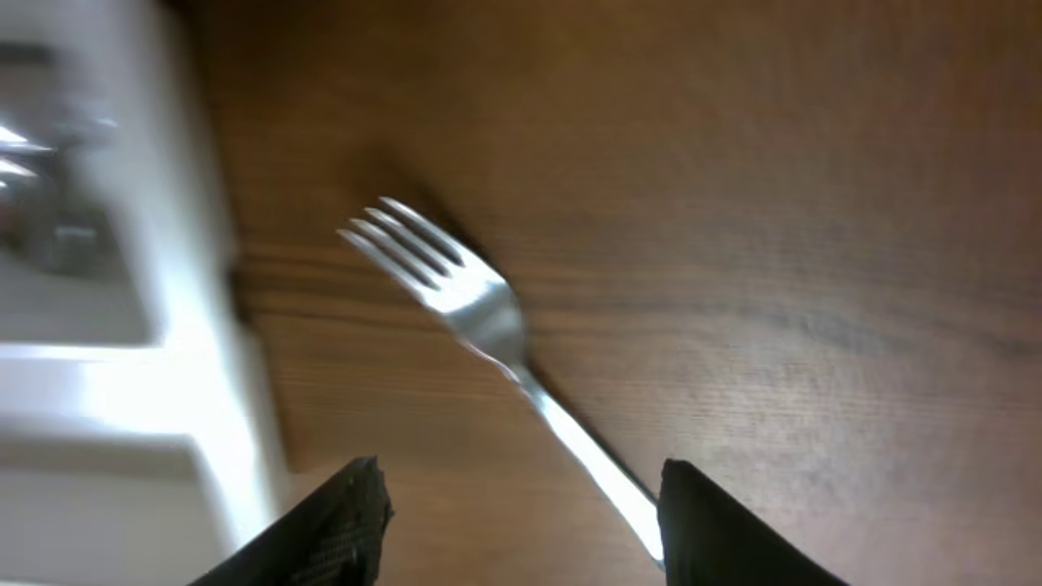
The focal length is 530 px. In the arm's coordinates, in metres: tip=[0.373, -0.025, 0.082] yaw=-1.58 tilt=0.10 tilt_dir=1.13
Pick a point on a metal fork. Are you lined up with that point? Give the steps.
Metal fork: pixel (443, 274)
Going straight down, the gripper lands at: (541, 296)
Offset right in the image ~ -0.032 m
Offset up in the image ~ 0.008 m
Image right, in the arm's axes = (cos(yaw), sin(yaw)) = (cos(-1.58), sin(-1.58)) = (-0.009, -1.000)
Image up, in the arm's axes = (-sin(yaw), cos(yaw)) = (1.000, -0.009)
Move = offset right * image right + offset up * image up = -0.032 * (-0.009, -1.000) + 0.008 * (1.000, -0.009) = (0.008, 0.032) m
Target = tip + move = (0.373, -0.025) + (0.008, 0.032) = (0.381, 0.007) m
Distance to move = sqrt(0.008**2 + 0.032**2) = 0.033 m
Lined up (within 0.02 m)? 0.033 >= 0.02, so no
